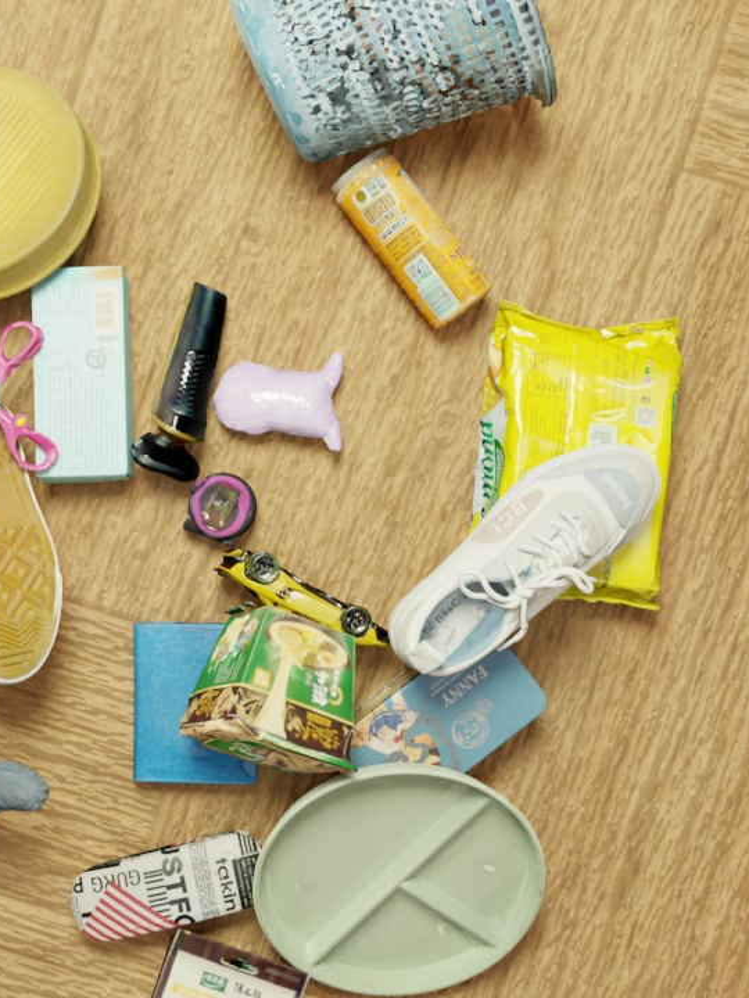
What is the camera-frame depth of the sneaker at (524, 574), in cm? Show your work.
Edge pixels: (639, 450), (420, 673)
Actual size across the line of sight ≈ 23.3 cm
Size in pixels = √((639 - 420)² + (673 - 450)²) = 313 px
Focal length ≈ 1270 px
Distance from the camera = focal length · actual size / size in pixels = 1270 · 23.3 / 313 = 94.5 cm
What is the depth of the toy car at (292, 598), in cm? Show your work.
Edge pixels: (225, 553), (386, 646)
Actual size across the line of sight ≈ 14.9 cm
Size in pixels = √((386 - 225)² + (646 - 553)²) = 186 px
Distance from the camera = focal length · actual size / size in pixels = 1270 · 14.9 / 186 = 101.7 cm
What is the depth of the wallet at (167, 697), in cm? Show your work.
Edge pixels: (194, 622), (194, 784)
Actual size across the line of sight ≈ 13.3 cm
Size in pixels = 784 - 622 = 162 px
Distance from the camera = focal length · actual size / size in pixels = 1270 · 13.3 / 162 = 104.3 cm
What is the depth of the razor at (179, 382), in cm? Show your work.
Edge pixels: (224, 294), (156, 473)
Actual size across the line of sight ≈ 15.5 cm
Size in pixels = √((224 - 156)² + (473 - 294)²) = 191 px
Distance from the camera = focal length · actual size / size in pixels = 1270 · 15.5 / 191 = 103.1 cm
